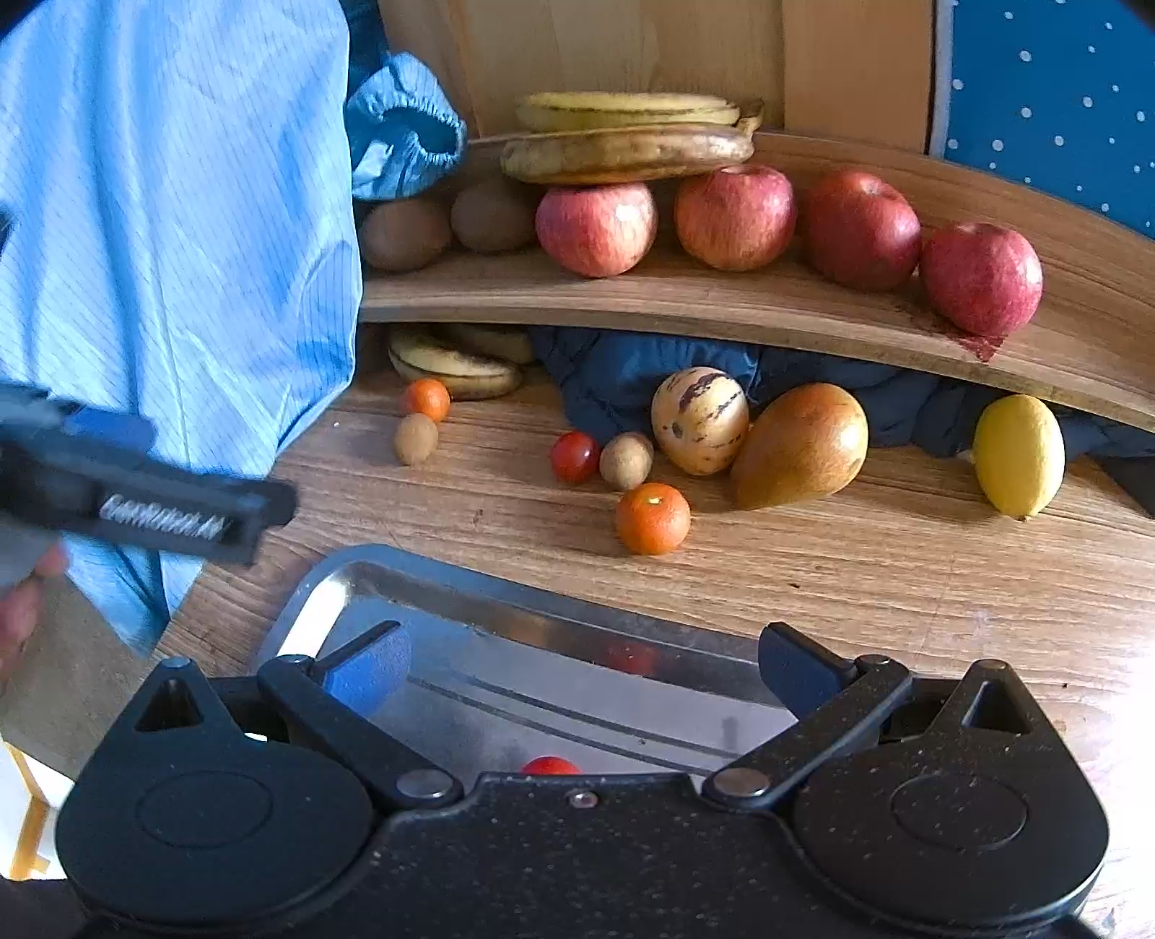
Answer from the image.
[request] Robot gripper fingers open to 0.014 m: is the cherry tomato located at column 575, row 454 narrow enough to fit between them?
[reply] No.
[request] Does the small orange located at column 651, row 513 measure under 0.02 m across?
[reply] No.
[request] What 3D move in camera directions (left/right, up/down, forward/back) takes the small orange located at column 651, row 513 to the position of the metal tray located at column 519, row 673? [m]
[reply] Left: 0.056 m / down: 0.066 m / back: 0.017 m.
